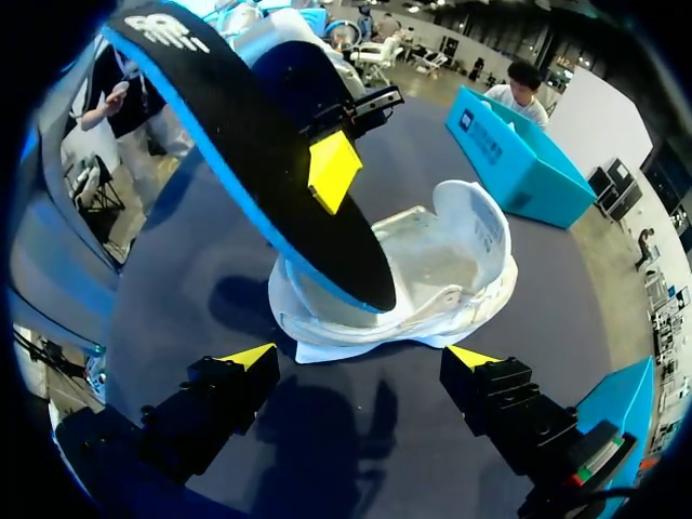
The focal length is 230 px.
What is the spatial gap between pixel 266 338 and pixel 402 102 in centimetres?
25.0

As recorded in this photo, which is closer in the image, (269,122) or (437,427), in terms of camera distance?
(269,122)

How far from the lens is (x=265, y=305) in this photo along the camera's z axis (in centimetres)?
23.0

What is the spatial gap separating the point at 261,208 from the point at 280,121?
52 mm

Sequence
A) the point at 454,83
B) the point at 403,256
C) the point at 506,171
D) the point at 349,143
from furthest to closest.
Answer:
the point at 454,83 > the point at 506,171 > the point at 403,256 > the point at 349,143

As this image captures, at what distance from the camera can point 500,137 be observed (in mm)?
341

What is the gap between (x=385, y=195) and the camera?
1.116ft

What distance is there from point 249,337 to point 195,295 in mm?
90

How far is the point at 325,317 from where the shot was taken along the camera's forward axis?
141 millimetres

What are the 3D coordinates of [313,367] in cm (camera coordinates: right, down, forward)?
(-4.8, 10.1, 20.7)

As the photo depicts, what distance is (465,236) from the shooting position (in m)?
0.152

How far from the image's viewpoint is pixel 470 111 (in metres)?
0.418

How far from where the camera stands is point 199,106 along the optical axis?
0.147 feet

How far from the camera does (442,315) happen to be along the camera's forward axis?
0.162 m

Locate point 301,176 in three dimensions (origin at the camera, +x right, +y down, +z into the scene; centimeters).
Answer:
(-2.6, -3.9, 9.1)

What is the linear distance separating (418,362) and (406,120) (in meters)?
0.572

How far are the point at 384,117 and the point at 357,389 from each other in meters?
0.246

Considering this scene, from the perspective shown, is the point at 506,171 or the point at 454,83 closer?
the point at 506,171

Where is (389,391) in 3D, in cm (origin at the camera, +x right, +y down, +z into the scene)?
(2.9, 12.9, 20.6)

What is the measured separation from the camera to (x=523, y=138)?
529mm

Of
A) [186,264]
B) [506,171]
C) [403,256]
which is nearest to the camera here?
[403,256]

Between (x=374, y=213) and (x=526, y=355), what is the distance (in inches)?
11.99

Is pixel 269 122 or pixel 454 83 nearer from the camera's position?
pixel 269 122
